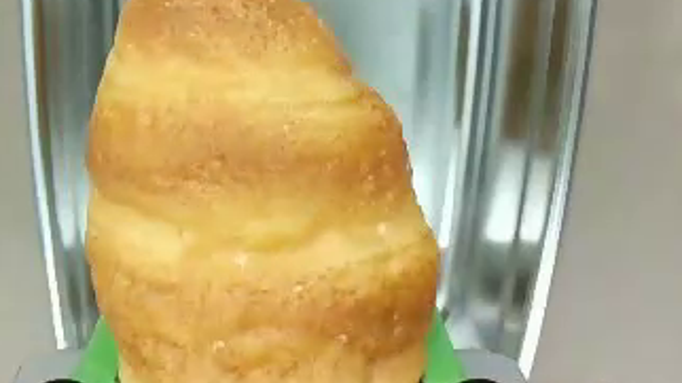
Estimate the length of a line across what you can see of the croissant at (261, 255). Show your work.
Actual size ≈ 4.8 cm
Edge pixels: (94, 288), (427, 224)
Size in the image = √((427 − 94)² + (288 − 224)²) = 339 px
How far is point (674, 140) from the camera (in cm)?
23.6
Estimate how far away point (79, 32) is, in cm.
18.5
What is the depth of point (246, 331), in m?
0.092
